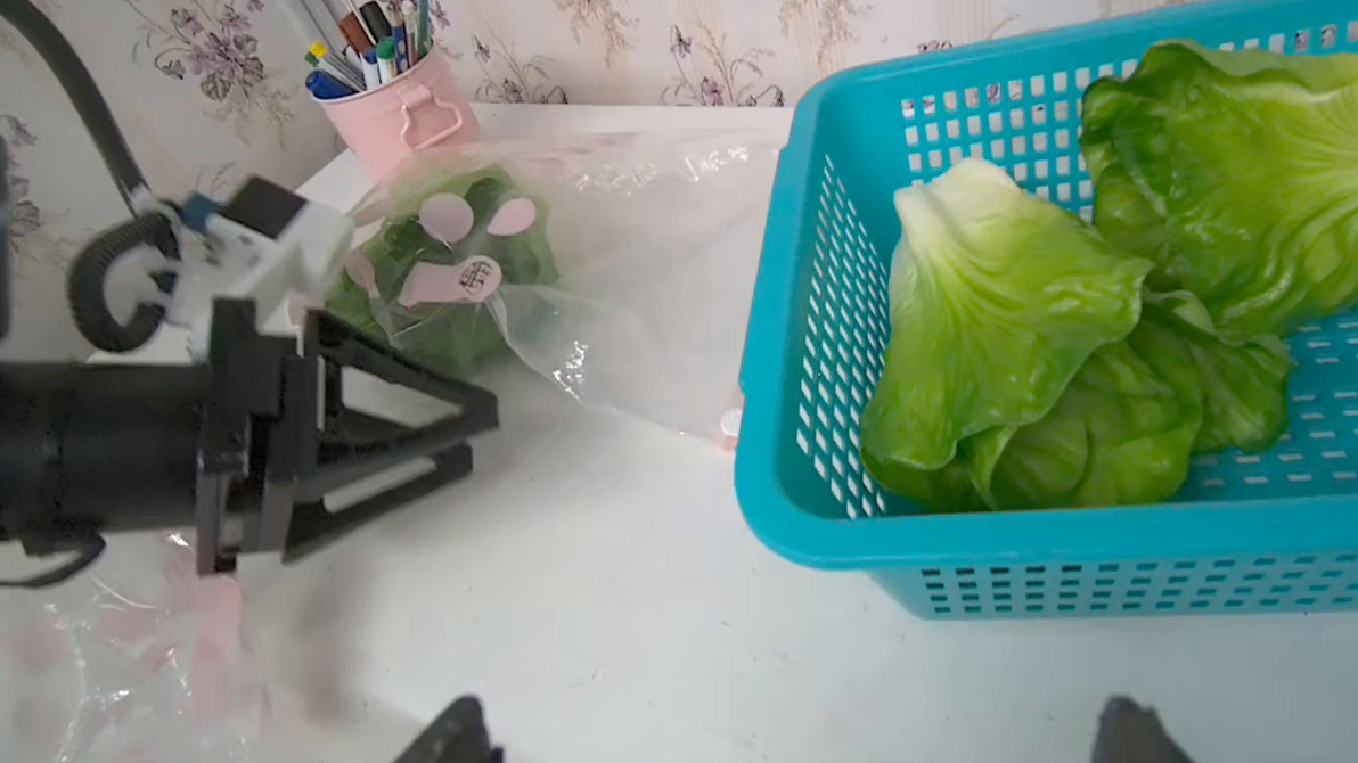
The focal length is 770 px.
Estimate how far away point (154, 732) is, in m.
0.341
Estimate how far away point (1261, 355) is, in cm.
27.8
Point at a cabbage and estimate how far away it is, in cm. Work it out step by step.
Pixel: (1302, 182)
Endpoints: (1324, 314), (1330, 56)
Size in pixels = √((1330 − 1324)² + (314 − 56)²) = 258 px
Real size ≈ 9.8 cm
Depth = focal length × real size ÷ size in pixels = 770 × 9.8 ÷ 258 = 29.2 cm
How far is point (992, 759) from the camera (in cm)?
25.7
